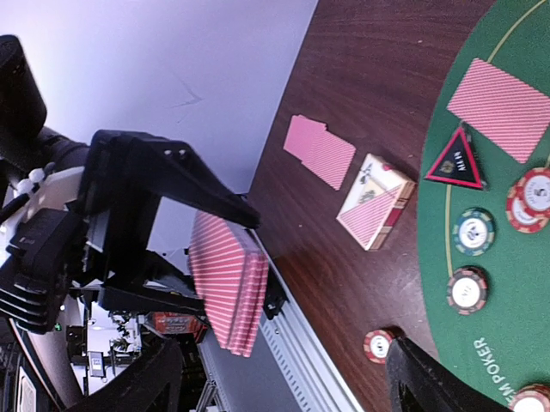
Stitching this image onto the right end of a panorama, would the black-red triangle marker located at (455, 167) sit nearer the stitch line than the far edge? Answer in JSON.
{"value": "no"}
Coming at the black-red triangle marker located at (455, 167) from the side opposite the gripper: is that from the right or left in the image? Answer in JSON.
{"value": "right"}
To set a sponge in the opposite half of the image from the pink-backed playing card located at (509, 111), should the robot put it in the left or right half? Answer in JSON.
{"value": "left"}
